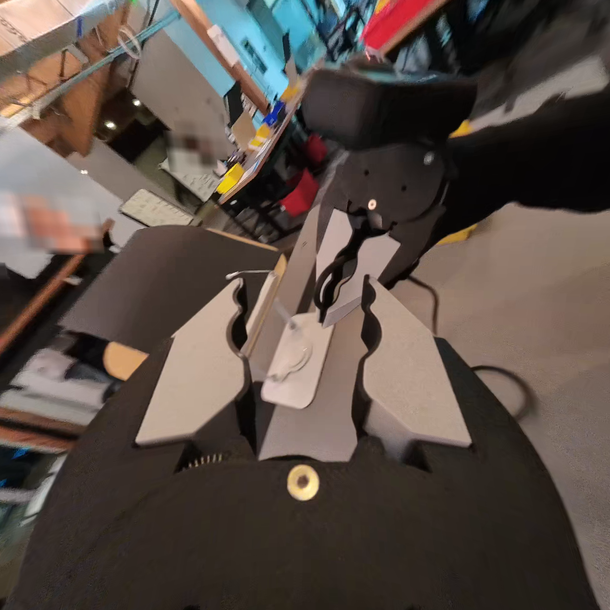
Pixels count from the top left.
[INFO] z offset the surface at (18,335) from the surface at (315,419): 70 centimeters
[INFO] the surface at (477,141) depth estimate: 18 centimeters
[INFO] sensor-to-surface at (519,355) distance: 32 centimeters
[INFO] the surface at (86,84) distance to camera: 447 centimeters
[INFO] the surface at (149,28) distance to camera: 441 centimeters
